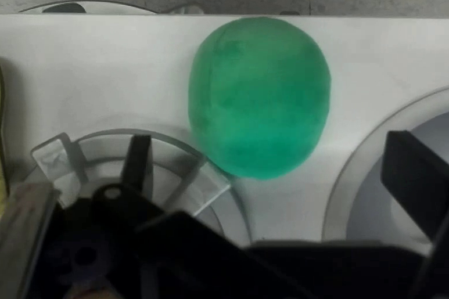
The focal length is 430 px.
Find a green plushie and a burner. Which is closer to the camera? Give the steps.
Green plushie: pixel (259, 83), depth ≈ 19.9 cm
Burner: pixel (81, 163), depth ≈ 22.3 cm
Compare the depths: 19.9 < 22.3
Answer: green plushie
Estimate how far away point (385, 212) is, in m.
0.235
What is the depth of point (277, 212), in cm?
23.3
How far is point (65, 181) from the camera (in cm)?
21.3
